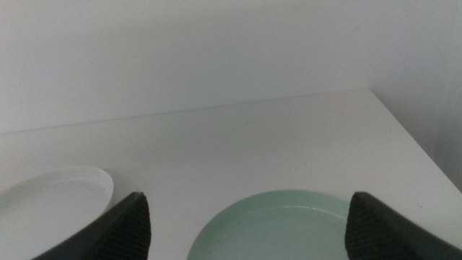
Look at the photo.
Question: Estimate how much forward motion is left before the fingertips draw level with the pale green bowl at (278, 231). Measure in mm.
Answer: 178 mm forward.

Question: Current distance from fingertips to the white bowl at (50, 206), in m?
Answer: roughly 0.397 m

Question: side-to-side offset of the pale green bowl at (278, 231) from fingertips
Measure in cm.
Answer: My estimate is 4.3 cm to the right.

